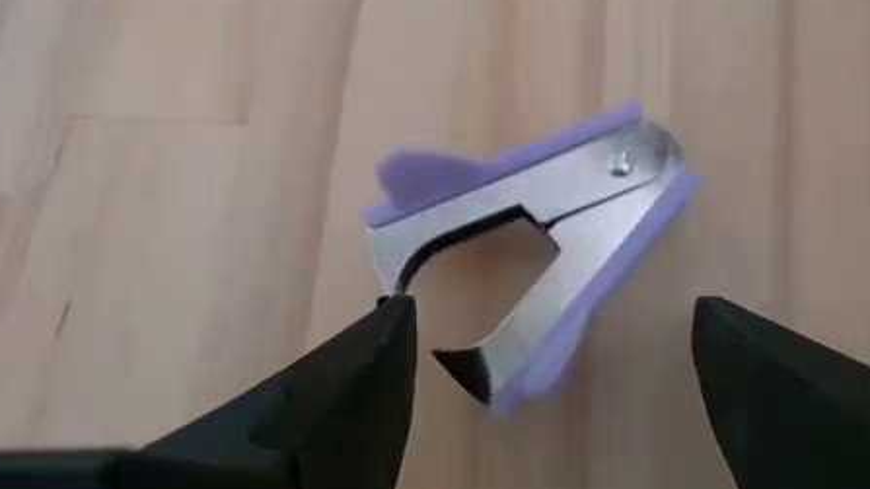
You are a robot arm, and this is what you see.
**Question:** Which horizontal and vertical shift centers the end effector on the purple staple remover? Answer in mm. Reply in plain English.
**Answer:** Depth aside, aligning with the purple staple remover needs a move of 7 millimetres right and 24 millimetres up.

